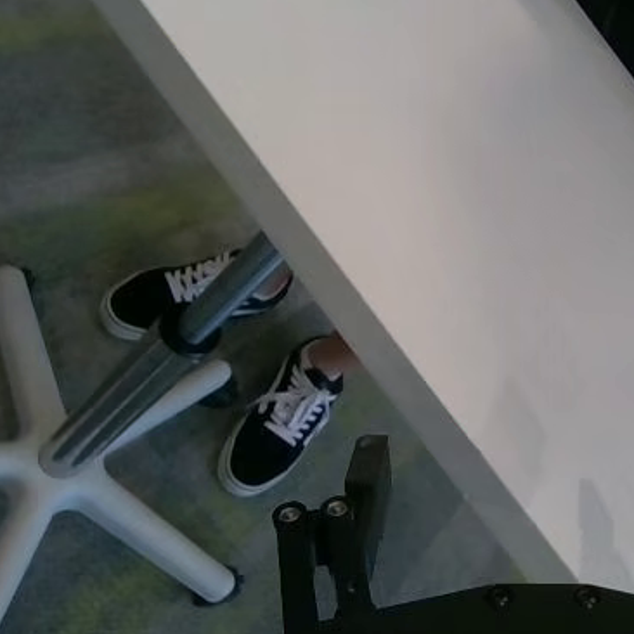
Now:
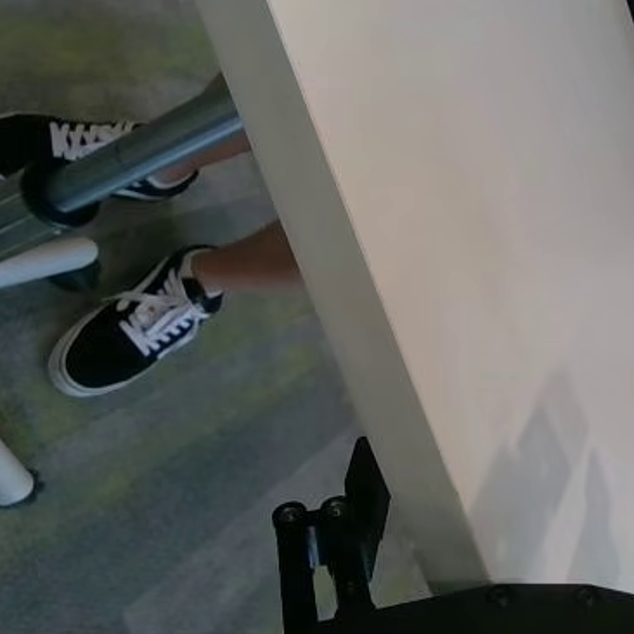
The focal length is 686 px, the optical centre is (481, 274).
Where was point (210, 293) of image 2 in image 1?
[331, 377]
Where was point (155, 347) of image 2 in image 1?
[299, 436]
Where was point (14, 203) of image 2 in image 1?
[159, 347]
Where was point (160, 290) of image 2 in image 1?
[289, 386]
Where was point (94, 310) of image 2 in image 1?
[241, 419]
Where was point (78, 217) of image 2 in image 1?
[208, 344]
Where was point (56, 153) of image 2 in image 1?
[176, 298]
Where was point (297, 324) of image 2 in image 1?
hidden
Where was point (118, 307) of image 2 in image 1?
[260, 410]
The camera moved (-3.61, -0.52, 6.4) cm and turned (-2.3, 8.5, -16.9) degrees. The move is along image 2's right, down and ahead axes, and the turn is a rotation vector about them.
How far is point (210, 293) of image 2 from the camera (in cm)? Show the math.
Match in image 1: (331, 377)
Lens distortion: small
Without the rotation = (331, 377) rotated by (2.3, -8.5, 16.9) degrees = (201, 288)
Parallax in x = 201 - 210 = -9 px, too small to triangulate
Depth ~ 93.4 cm
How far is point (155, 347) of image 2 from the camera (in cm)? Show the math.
Match in image 1: (299, 436)
Lens distortion: small
Without the rotation = (299, 436) rotated by (2.3, -8.5, 16.9) degrees = (150, 338)
Parallax in y = 338 - 347 = -9 px, too small to triangulate
Depth ~ 88.4 cm
